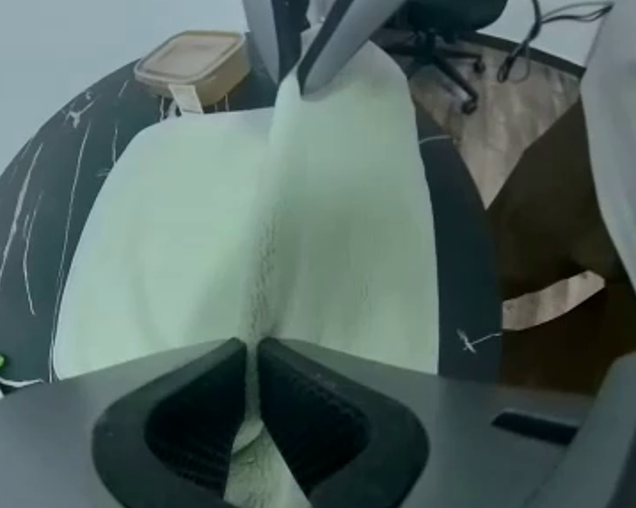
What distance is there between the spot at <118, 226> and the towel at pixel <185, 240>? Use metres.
0.087m
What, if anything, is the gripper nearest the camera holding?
A pale green cloth
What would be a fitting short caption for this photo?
Two grippers pinching a pale green cloth
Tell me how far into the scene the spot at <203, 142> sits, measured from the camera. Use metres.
0.245m
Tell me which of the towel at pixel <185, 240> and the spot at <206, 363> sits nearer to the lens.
the spot at <206, 363>
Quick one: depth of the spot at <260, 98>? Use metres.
0.271m
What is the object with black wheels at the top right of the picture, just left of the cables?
It is the base of a dark office chair on casters.
